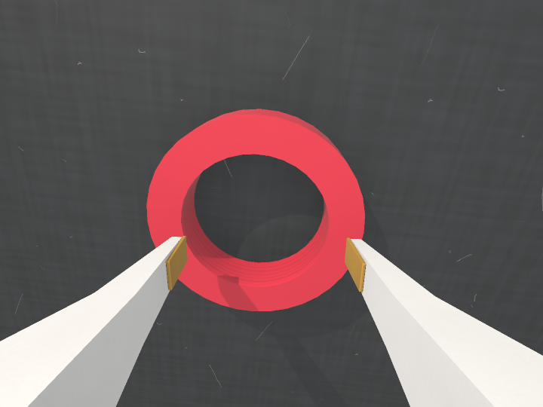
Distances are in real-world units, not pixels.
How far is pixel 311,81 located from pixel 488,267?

~15.5 cm

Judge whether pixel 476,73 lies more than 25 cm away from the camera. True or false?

False

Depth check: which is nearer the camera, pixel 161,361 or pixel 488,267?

Pixel 488,267, it seems.

